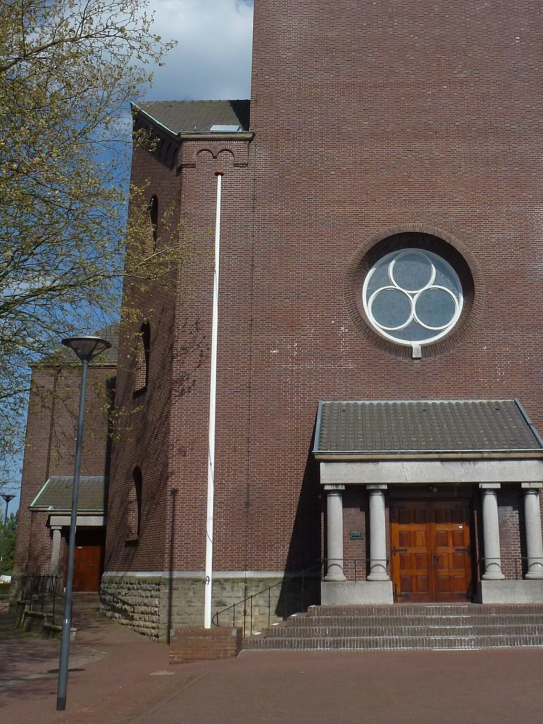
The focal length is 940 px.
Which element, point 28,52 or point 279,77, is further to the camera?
point 279,77

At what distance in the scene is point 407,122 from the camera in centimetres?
2370

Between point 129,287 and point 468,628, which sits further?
point 129,287

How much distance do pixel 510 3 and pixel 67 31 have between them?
1605 cm

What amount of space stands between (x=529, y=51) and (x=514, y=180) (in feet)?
12.5

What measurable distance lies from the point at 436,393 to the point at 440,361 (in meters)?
0.81

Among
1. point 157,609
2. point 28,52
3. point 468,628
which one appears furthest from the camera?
point 157,609

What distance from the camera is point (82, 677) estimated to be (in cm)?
1570

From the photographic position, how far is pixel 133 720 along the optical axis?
11380mm

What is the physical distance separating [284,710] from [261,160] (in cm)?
1543

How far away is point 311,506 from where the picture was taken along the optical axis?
71.6 feet

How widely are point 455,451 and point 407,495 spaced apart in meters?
1.76

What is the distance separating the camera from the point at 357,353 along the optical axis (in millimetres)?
22644

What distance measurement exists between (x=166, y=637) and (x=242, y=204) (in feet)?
33.8

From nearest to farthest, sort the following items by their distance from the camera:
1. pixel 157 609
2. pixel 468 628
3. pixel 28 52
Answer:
pixel 28 52, pixel 468 628, pixel 157 609

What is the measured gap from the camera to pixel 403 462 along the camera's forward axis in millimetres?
20153

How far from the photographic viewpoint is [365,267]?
23.4 meters

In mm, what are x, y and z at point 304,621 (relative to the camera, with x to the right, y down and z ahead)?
(671, 4956, 18790)

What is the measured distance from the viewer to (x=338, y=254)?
23.1 m

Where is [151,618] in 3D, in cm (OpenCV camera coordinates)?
(-270, 579, 2241)

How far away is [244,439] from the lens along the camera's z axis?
22.3 meters

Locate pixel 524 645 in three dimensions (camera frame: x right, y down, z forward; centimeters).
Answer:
(475, 525, 1797)

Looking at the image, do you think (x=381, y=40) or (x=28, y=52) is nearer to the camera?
(x=28, y=52)
